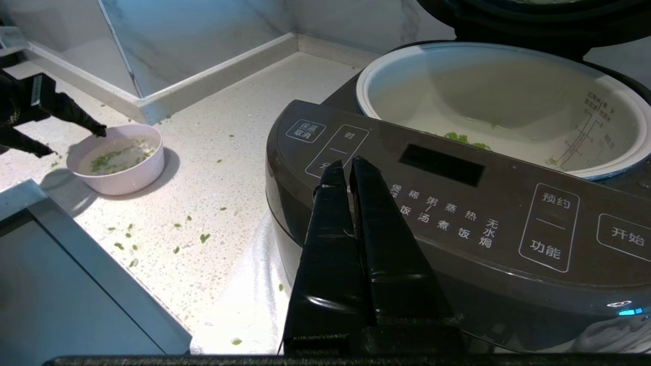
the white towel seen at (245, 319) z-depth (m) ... 0.287
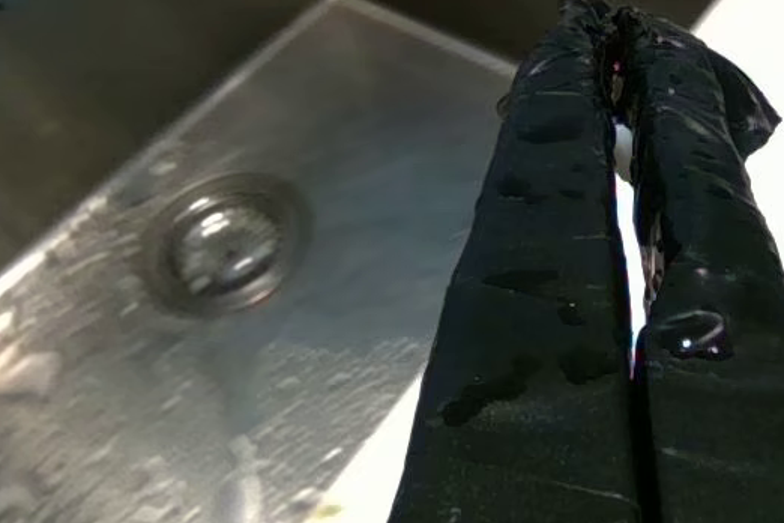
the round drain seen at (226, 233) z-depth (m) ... 0.679
